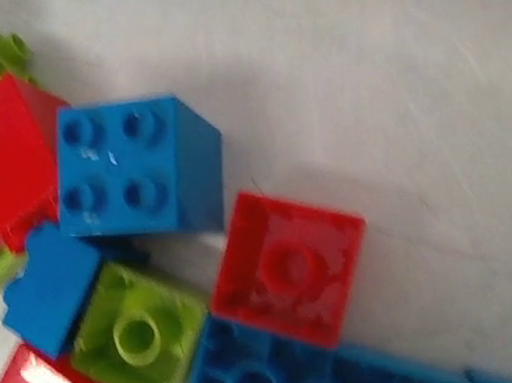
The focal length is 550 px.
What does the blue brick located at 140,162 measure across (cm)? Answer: 3.1 centimetres.
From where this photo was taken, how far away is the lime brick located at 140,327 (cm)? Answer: 14.9 centimetres.
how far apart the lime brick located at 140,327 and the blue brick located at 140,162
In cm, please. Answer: 4.6 centimetres.
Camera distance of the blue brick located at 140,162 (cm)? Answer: 12.9 centimetres.
